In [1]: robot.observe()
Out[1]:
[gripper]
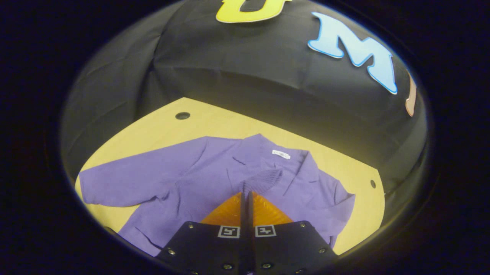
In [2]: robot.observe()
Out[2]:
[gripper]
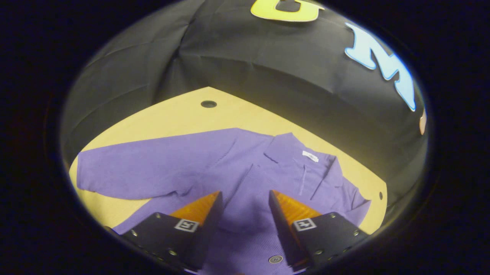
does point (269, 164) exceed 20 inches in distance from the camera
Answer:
no
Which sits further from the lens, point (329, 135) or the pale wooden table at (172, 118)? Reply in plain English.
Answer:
Of the pale wooden table at (172, 118) and point (329, 135), the one sitting further away is point (329, 135).
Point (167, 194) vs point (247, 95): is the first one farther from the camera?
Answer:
no
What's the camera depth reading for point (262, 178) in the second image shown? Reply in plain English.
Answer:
The picture puts point (262, 178) in the second image shown at a depth of 8.2 inches.
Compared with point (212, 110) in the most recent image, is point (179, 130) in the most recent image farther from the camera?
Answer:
no
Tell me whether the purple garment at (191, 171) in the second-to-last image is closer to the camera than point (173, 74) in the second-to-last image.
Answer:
yes
